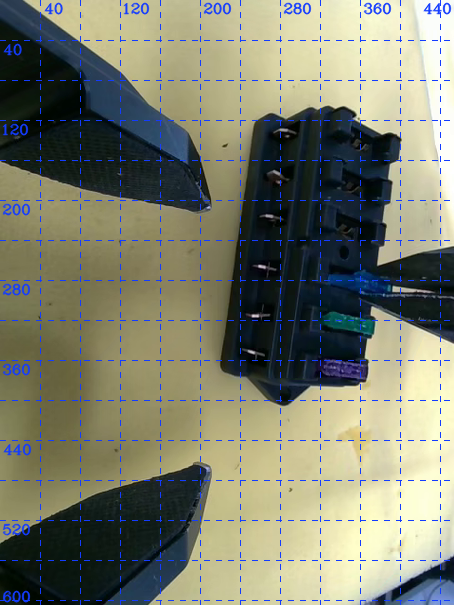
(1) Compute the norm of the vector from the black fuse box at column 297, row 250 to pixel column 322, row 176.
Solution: 2.4 centimeters
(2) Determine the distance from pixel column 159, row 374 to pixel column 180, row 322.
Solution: 1.7 centimeters
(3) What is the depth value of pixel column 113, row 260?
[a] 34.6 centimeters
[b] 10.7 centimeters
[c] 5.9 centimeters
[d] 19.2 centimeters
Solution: b
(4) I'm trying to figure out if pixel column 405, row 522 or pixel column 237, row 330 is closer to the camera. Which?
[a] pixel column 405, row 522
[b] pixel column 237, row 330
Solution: b
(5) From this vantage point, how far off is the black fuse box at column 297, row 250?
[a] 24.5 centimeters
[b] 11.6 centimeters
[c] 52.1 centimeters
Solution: b
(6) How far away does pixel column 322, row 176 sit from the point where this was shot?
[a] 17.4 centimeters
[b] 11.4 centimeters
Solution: b
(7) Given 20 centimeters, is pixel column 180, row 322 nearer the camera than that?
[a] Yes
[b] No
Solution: a
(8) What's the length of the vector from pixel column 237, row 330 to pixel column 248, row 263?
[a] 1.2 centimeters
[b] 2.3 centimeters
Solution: b
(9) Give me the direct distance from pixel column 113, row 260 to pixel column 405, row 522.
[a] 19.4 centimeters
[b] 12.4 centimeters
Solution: a
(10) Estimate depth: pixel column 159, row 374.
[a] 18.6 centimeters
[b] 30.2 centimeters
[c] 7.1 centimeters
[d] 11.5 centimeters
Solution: d
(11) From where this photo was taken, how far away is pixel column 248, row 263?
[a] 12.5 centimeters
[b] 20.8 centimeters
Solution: a
